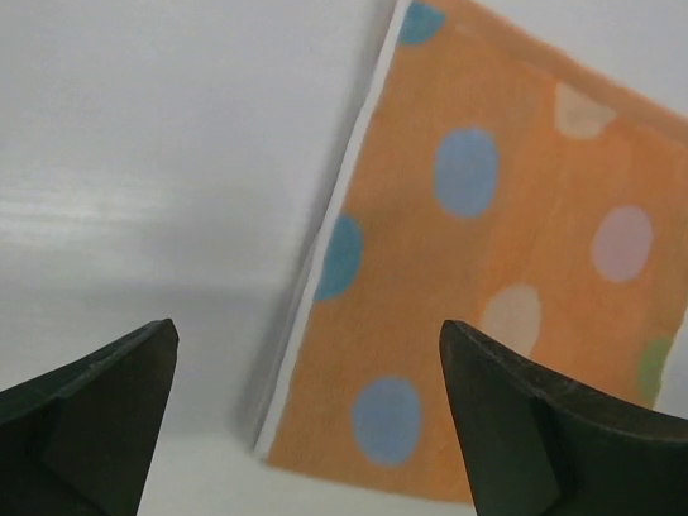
Please estimate how far point (180, 276) lies from point (646, 196). (in cm) Leave out the unit.
27.8
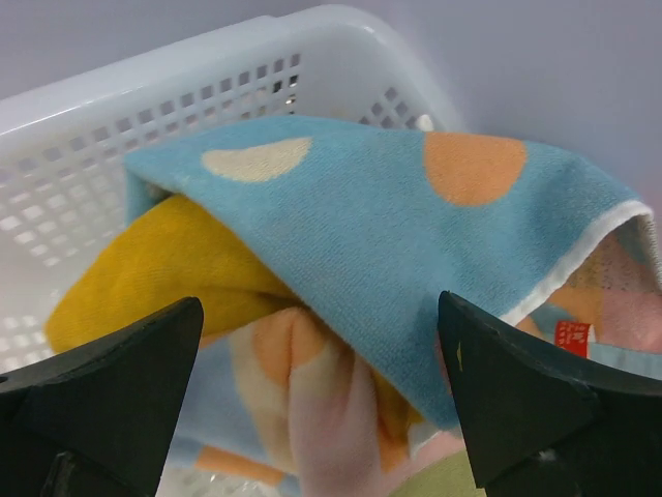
Please estimate how far point (617, 358) lies from point (191, 473). (in cm) Leave out the unit.
23.8
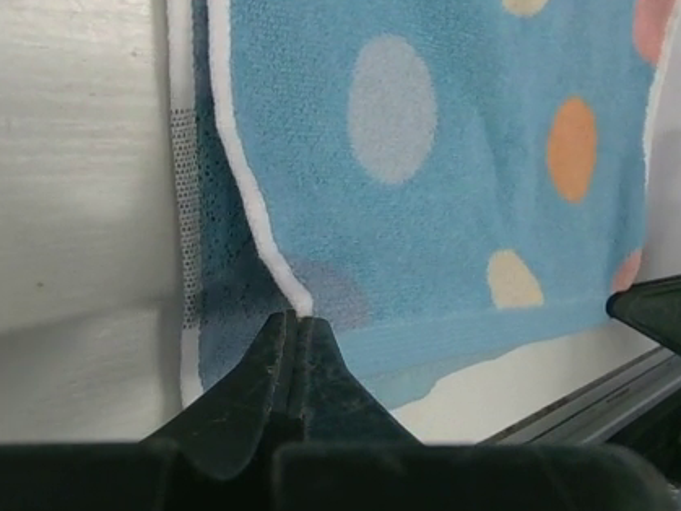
Please estimate how far point (260, 448) lies from point (481, 394). (in cm) Leave out the unit.
23.3
